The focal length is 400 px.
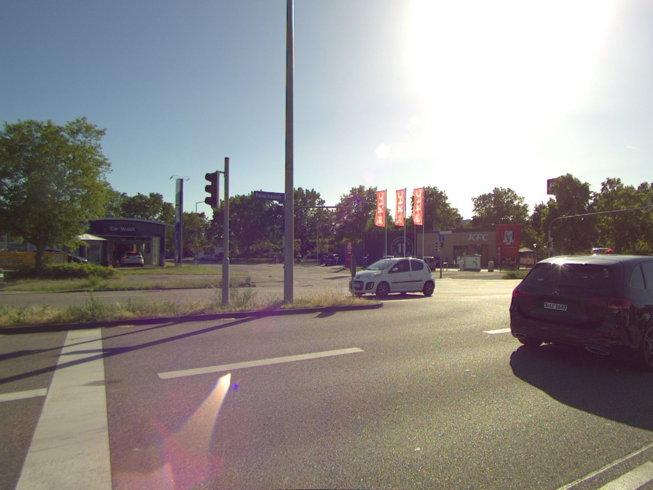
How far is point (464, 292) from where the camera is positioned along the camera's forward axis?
15.0 metres

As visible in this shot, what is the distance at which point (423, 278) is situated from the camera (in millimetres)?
15764

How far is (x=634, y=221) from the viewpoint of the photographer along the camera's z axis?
5304 centimetres

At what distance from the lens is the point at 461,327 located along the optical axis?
8.03 metres

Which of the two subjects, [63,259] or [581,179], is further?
[581,179]

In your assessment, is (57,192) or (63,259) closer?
(57,192)

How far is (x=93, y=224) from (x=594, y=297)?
3813 centimetres

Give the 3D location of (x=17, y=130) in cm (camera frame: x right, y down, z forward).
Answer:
(-1537, -550, 1983)

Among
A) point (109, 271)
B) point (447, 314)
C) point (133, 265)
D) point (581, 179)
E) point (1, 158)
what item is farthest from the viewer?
point (581, 179)

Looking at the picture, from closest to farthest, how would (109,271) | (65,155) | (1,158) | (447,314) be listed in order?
1. (447,314)
2. (1,158)
3. (65,155)
4. (109,271)

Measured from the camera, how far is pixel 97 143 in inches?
916

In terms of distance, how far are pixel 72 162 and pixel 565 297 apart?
22600 mm

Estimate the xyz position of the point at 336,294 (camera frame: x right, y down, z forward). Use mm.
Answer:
(283, 1305, 11062)

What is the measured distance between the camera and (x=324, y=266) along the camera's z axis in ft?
176

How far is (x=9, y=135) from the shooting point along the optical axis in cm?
2032

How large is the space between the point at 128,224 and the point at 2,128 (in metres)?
15.1

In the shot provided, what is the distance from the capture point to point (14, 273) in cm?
1266

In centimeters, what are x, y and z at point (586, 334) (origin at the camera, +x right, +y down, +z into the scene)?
(315, 104, 491)

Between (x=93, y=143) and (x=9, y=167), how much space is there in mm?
4336

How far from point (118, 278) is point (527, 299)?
19999 mm

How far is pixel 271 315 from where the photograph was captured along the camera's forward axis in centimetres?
908

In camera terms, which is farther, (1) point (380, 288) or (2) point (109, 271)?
(2) point (109, 271)

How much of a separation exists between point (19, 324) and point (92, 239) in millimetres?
30648
